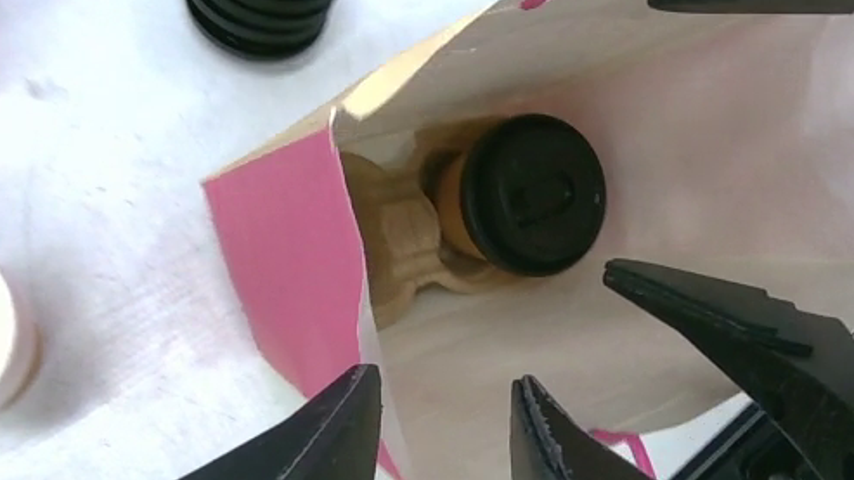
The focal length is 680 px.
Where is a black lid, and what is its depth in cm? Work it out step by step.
Pixel: (532, 177)
Opposite edges: (533, 115), (533, 274)
Apparent size = 274 - 115 = 159 px
True size ~ 8.7 cm
Depth = focal length * true size / apparent size = 680 * 8.7 / 159 = 37.2 cm
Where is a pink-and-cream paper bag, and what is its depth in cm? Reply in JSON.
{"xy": [740, 134], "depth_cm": 30.7}
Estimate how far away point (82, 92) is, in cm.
40.3
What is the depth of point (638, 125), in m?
0.36
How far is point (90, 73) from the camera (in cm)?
40.6
